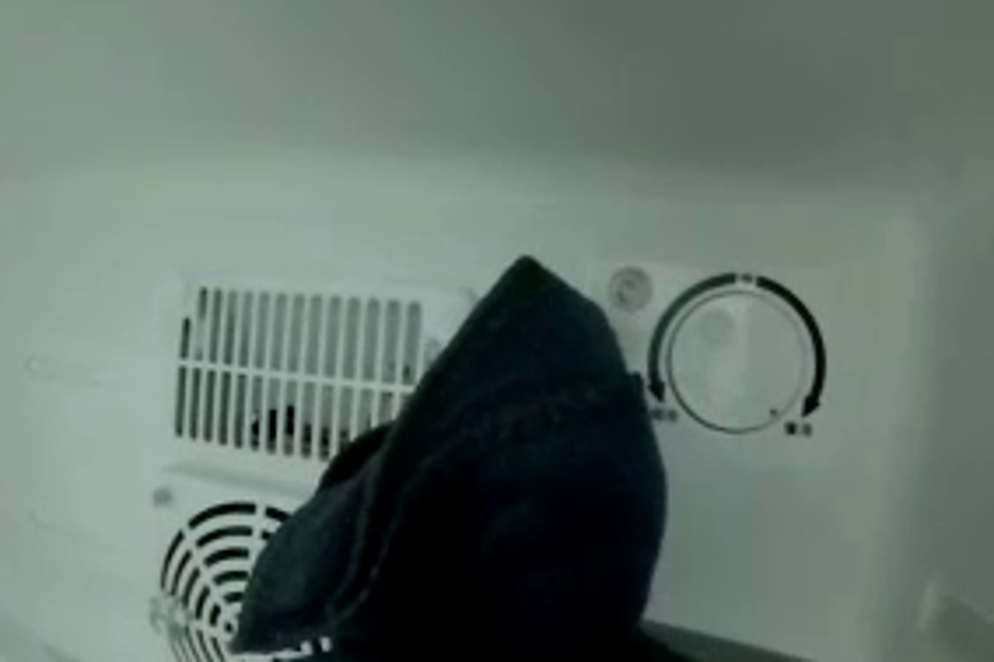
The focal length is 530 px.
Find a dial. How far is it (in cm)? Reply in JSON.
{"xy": [736, 355], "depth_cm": 12.6}
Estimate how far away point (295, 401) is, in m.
0.14
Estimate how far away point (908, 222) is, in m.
0.12
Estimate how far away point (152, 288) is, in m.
0.14
